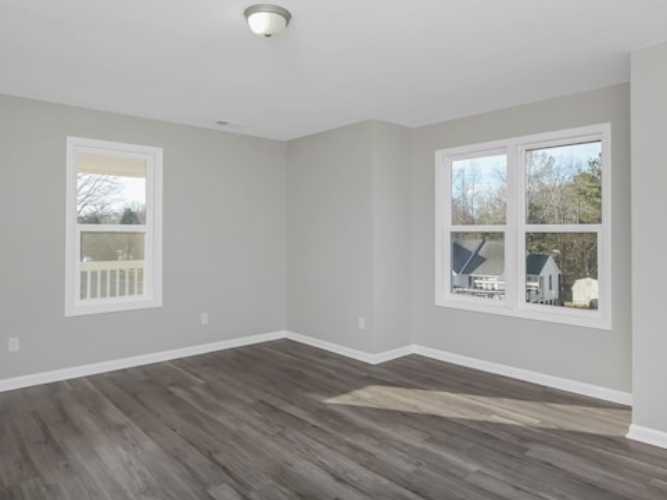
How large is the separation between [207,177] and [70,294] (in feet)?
6.04

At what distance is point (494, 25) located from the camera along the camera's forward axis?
2.65 metres

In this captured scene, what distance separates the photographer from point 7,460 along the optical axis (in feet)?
9.23

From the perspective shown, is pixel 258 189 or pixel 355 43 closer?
pixel 355 43

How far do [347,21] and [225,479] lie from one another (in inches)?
104

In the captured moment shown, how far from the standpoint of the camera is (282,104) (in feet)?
14.0

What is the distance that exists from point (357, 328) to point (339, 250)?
0.89 meters

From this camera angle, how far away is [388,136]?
16.3ft

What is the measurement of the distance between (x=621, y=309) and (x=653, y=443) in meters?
1.07

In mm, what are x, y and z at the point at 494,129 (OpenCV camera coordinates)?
(1553, -1168, 4481)

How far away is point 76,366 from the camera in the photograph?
14.4 feet

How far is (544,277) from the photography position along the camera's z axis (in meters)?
4.27

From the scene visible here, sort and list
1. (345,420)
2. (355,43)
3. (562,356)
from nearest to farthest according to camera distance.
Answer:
1. (355,43)
2. (345,420)
3. (562,356)

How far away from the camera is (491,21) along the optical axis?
2601mm

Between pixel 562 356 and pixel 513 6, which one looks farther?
pixel 562 356

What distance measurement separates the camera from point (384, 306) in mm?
4940

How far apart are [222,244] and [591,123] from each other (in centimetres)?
389

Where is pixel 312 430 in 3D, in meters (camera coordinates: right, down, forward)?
(-0.14, 1.23, 3.24)

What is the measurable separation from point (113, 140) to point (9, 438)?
8.99 feet

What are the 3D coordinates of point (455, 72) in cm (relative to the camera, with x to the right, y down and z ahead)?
(91, -132, 343)

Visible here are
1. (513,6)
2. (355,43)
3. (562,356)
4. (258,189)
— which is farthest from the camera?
(258,189)

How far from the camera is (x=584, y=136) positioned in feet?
12.8

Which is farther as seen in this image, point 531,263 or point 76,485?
point 531,263
